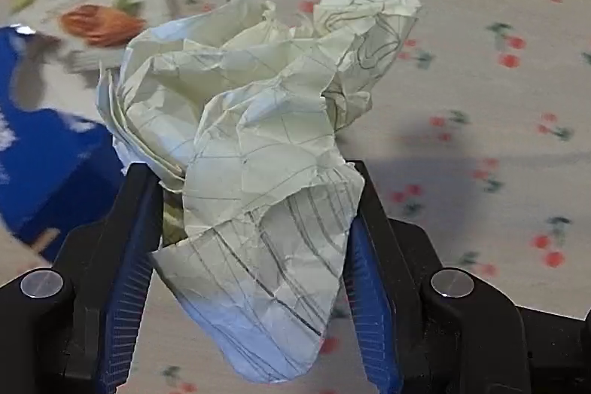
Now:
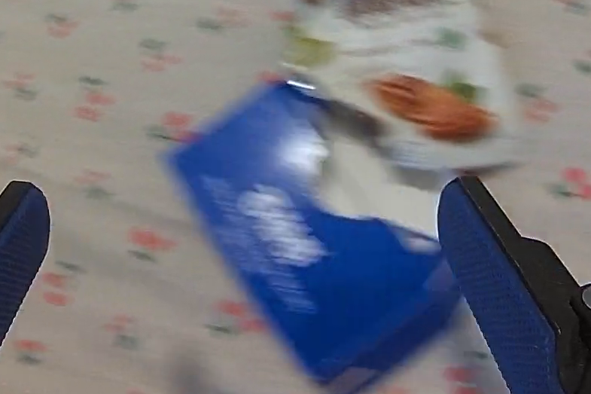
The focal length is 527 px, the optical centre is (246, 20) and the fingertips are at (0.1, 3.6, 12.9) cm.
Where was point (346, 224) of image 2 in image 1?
[32, 115]
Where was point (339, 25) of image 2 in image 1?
out of view
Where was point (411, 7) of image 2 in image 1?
out of view
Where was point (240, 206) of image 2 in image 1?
out of view
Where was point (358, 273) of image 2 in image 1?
[38, 150]
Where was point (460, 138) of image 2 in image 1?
[119, 43]
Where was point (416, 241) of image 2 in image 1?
[83, 124]
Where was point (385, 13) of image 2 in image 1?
out of view
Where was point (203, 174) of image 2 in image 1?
out of view
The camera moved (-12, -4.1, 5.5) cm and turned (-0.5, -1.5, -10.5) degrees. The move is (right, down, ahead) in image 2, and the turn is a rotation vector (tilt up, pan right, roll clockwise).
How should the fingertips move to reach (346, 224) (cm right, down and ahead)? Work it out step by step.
Same point in image 1: (32, 115)
Lens distortion: too large to triangulate
Depth by eye ~ 14.8 cm
Right of the camera ~ 3.0 cm
Down from the camera ~ 6.1 cm
From the fingertips = (right, down, depth) - fingertips = (3.0, 6.1, 14.8) - (0.1, 3.6, 12.9) = (2.9, 2.5, 1.9) cm
Between the fingers? no
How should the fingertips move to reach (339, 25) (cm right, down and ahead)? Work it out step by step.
Same point in image 1: out of view, so can't triangulate
Depth by eye ~ 18.8 cm
Right of the camera = (x - centre x) * depth / focal length = (339 - 246) * 18.8 / 527 = 3.3 cm
Down from the camera = (y - centre y) * depth / focal length = (25 - 20) * 18.8 / 527 = 0.2 cm
From the fingertips = (right, down, depth) - fingertips = (3.3, 0.2, 18.8) - (0.1, 3.6, 12.9) = (3.2, -3.4, 5.9) cm
Between the fingers? no
